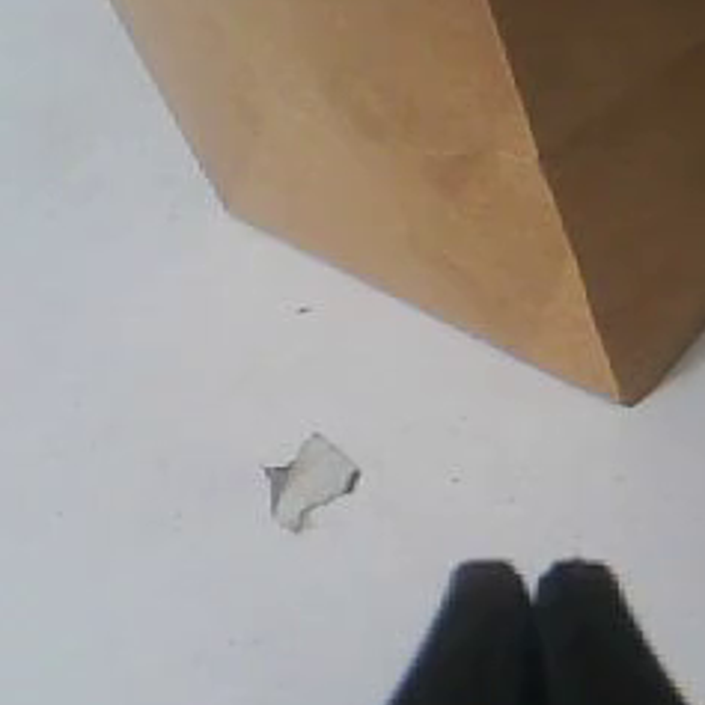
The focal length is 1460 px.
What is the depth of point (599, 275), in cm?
28.7
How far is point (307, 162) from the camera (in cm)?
33.2
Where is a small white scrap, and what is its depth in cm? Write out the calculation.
Position in the image: (313, 480)
Edges: (268, 509), (342, 453)
Apparent size = sqrt((342 - 268)^2 + (509 - 453)^2) = 93 px
Real size: about 2.0 cm
Depth = focal length * real size / apparent size = 1460 * 2.0 / 93 = 31.4 cm
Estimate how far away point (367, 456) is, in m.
0.326
